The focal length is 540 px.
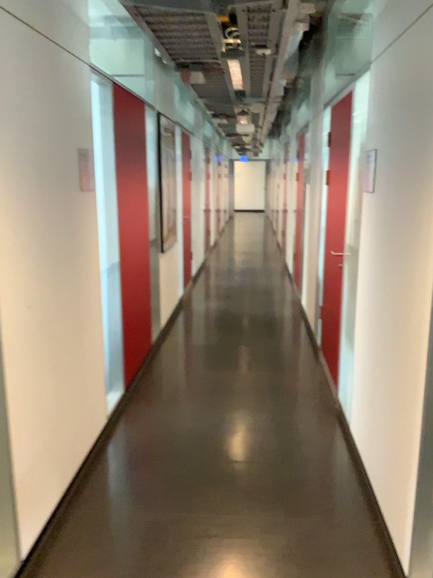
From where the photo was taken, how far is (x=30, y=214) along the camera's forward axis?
2.17m

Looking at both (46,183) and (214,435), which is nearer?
(46,183)

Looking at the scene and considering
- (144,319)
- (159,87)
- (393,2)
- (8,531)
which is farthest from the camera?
(159,87)

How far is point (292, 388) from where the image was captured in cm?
410

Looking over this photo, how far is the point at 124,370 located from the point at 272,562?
196 cm

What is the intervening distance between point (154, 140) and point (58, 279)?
2.76 m

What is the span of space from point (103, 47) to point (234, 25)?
1.03 meters

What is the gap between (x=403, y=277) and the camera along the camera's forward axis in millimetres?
2136

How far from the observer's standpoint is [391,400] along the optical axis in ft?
7.53

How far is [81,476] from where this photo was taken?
287 centimetres

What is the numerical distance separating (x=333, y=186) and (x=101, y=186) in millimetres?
1529

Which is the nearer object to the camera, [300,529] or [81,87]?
[300,529]

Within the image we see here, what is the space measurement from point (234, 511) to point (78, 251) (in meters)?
1.51

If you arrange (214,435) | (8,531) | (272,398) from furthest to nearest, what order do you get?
(272,398) → (214,435) → (8,531)

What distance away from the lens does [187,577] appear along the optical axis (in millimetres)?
2167

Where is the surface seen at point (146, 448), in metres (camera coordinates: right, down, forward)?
(-0.41, 0.93, 3.16)

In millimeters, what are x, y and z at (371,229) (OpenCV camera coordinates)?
(772, -298, 2684)

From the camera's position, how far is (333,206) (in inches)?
144

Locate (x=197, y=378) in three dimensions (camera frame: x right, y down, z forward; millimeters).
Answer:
(-152, 703, 4266)

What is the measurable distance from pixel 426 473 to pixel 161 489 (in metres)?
1.38

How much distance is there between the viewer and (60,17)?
8.06 ft

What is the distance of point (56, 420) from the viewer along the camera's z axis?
2.52m

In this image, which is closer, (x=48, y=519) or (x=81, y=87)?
(x=48, y=519)
